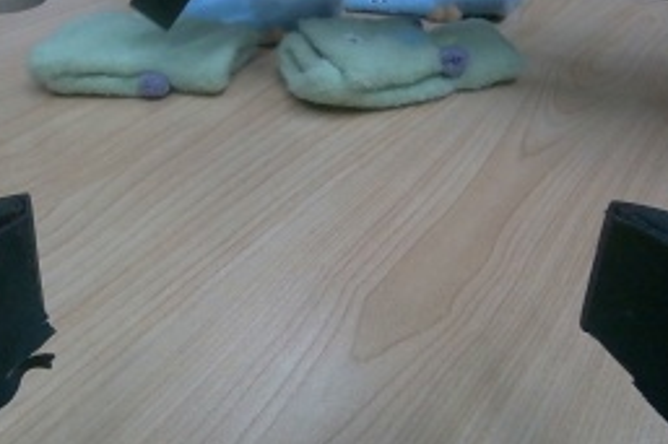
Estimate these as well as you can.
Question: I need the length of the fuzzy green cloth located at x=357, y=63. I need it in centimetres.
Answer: About 12.0 centimetres.

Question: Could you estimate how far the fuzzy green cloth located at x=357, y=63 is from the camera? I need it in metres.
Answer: Approximately 0.257 metres.

